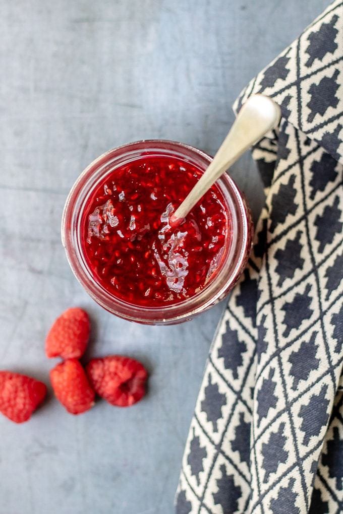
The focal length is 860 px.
**Do you know how wide the fresh raspberry at 117,379 is? No need to be exact.**
23 millimetres.

**The jar of raspberry jam at 147,238 — how wide is it in reality? No need to be exact.**
76 millimetres.

**Give your best guess for how wide the glass jar at 214,283 is. No need to be exact.**
76 millimetres.

